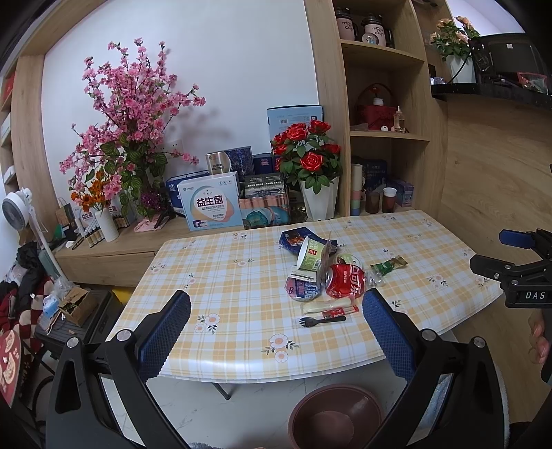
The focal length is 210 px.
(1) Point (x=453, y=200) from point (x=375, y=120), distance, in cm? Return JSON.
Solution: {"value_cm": 53.6}
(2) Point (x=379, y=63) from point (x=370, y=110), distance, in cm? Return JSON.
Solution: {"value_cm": 27.0}
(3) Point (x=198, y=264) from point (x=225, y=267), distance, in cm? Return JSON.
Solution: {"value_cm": 10.3}
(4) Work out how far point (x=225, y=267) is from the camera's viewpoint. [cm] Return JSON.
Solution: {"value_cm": 65.3}
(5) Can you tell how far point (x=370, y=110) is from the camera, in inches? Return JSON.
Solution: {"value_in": 32.5}
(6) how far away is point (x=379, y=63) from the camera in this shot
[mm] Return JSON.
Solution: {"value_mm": 692}
